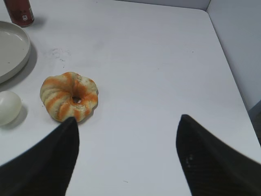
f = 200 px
> What is the separation between the fingertips and the egg located at [9, 108]? [meters]
0.301 metres
